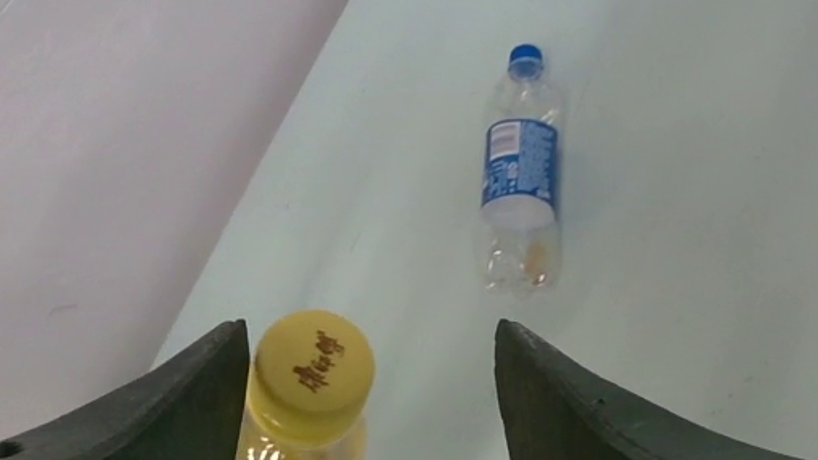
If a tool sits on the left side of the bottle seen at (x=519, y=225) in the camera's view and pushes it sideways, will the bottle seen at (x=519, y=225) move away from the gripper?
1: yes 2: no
1: yes

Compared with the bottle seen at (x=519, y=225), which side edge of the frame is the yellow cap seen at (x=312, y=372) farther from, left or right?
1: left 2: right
2: right

